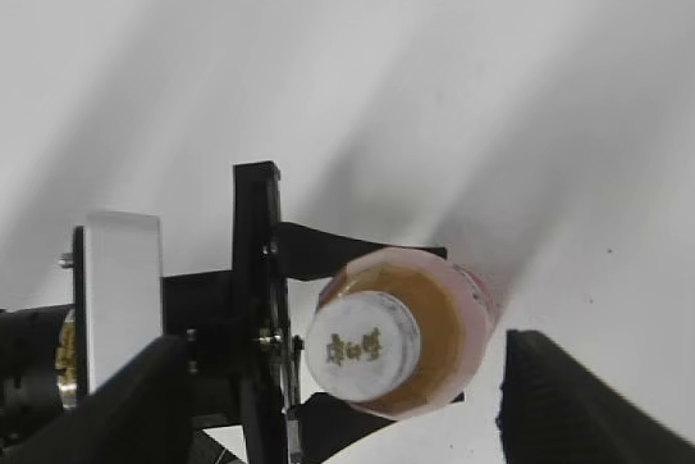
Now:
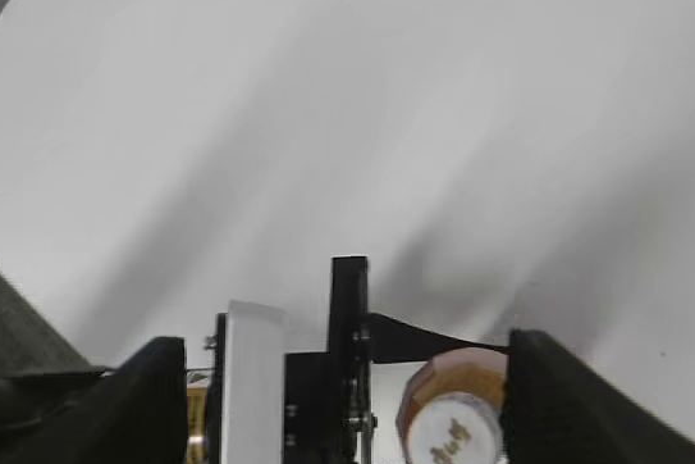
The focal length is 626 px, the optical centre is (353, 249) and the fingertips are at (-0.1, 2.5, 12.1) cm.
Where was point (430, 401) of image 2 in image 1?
[333, 301]
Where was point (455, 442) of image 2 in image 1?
[361, 343]
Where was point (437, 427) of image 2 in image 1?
[340, 327]
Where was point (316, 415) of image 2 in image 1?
[221, 339]
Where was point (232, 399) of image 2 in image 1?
[95, 312]
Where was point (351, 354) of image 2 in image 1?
[262, 271]
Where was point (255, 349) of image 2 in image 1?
[121, 260]
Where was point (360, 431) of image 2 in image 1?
[278, 355]
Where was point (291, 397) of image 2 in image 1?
[185, 319]
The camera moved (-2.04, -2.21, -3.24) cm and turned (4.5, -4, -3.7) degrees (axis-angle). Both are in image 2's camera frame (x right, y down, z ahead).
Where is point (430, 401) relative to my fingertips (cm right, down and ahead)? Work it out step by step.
Match in image 1: (333, 301)
Lens distortion: small
Without the rotation = (333, 301) rotated by (-4.5, 4, 3.7) degrees = (372, 351)
Parallax in x = 372 - 430 = -58 px
Pixels from centre = 372 - 353 = 19 px
Depth = (focal length * move right - pixels from centre * move ahead) / parallax = (626 * (-2.04) - 19 * (-3.24)) / (-58) = (-1277.04 - (-61.56)) / (-58) = -1215.48 / (-58) = 21.0 cm
Right of the camera = (x - centre x) * depth / focal length = (430 - 353) * 21.0 / 626 = 2.6 cm
Down from the camera = (y - centre y) * depth / focal length = (401 - 249) * 21.0 / 626 = 5.1 cm
Offset = (right, down, depth) - fingertips = (2.6, 5.1, 21.0) - (-0.1, 2.5, 12.1) = (2.7, 2.6, 8.9) cm
Between the fingers? no
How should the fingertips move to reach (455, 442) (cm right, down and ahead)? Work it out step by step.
Match in image 1: (361, 343)
Lens distortion: small
Without the rotation = (361, 343) rotated by (-4.5, 4, 3.7) degrees = (397, 396)
Parallax in x = 397 - 455 = -58 px
Pixels from centre = 397 - 353 = 44 px
Depth = (focal length * move right - pixels from centre * move ahead) / parallax = (626 * (-2.04) - 44 * (-3.24)) / (-58) = (-1277.04 - (-142.56)) / (-58) = -1134.48 / (-58) = 19.6 cm
Right of the camera = (x - centre x) * depth / focal length = (455 - 353) * 19.6 / 626 = 3.2 cm
Down from the camera = (y - centre y) * depth / focal length = (442 - 249) * 19.6 / 626 = 6.0 cm
Offset = (right, down, depth) - fingertips = (3.2, 6.0, 19.6) - (-0.1, 2.5, 12.1) = (3.3, 3.5, 7.5) cm
Between the fingers? no
